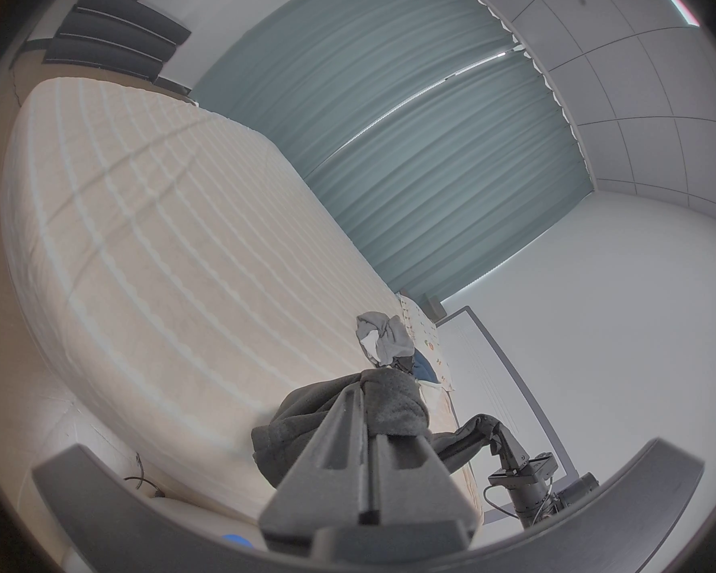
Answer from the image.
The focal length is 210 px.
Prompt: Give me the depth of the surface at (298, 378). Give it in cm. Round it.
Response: 39 cm

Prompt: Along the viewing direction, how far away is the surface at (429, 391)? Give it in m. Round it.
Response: 0.80 m

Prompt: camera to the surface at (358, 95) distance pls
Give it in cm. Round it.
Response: 129 cm

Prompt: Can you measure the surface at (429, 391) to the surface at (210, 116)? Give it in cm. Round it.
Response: 150 cm

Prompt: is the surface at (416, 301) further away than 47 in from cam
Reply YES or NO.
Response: YES

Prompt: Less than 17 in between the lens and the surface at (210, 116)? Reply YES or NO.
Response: NO

